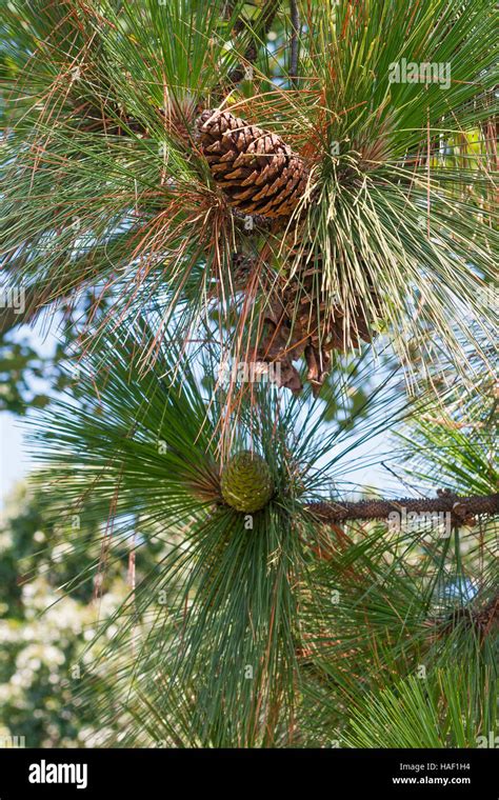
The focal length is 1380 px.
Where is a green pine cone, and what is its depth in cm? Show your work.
Position in the image: (246, 482)
Opposite edges: (244, 451), (248, 513)
Span in pixels = √((248 - 244)² + (513 - 451)²) = 62 px
True span ≈ 5.5 cm
Depth = focal length · true span / span in pixels = 1380 · 5.5 / 62 = 122.4 cm
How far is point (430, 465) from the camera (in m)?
1.464
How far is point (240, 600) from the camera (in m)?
1.201
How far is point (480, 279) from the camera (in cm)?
99.5
